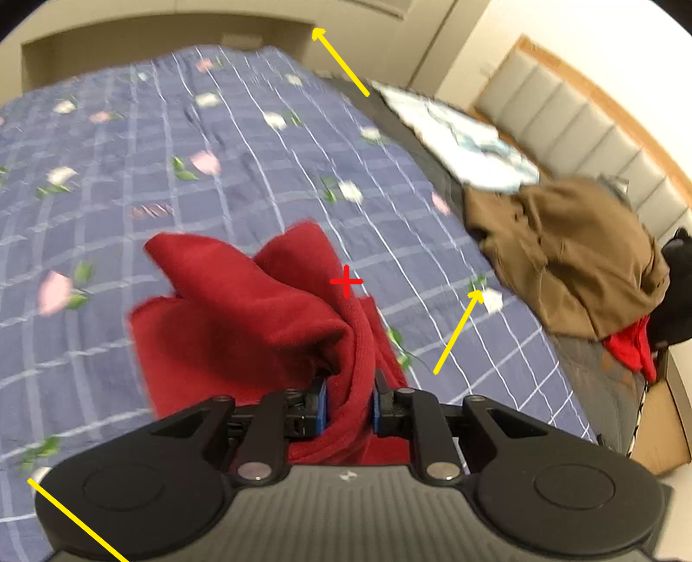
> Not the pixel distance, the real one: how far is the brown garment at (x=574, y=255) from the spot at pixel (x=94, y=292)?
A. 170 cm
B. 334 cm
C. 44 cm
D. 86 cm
D
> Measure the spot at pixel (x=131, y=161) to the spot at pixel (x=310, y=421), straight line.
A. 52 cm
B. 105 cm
A
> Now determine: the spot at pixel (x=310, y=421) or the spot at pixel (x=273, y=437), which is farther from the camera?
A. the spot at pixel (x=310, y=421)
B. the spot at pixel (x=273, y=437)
A
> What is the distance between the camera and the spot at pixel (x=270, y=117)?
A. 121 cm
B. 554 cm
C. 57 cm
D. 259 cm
C
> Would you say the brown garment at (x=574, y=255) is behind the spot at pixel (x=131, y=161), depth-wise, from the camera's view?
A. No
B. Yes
B
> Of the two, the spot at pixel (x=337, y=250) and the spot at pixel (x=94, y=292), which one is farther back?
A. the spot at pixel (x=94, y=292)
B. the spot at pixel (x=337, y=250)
B
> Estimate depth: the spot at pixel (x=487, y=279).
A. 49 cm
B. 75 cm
A
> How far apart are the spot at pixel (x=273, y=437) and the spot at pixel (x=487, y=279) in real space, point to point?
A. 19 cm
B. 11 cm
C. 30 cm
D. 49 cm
D
